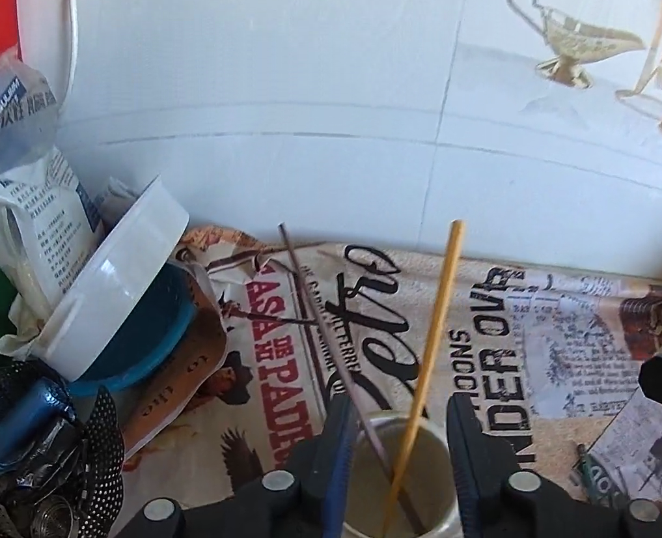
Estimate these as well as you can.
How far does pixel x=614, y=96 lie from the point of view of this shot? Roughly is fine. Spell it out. Twenty-seven centimetres
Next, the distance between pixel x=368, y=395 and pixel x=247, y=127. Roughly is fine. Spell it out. Twenty-six centimetres
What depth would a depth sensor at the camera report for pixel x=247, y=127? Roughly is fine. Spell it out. Thirty-four centimetres
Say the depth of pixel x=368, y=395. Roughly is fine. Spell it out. Thirty-four centimetres
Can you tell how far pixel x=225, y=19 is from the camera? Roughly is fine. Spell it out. Twenty-seven centimetres
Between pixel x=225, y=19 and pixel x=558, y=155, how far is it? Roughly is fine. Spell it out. Thirty-two centimetres
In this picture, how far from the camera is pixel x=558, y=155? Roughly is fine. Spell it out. Thirty-two centimetres
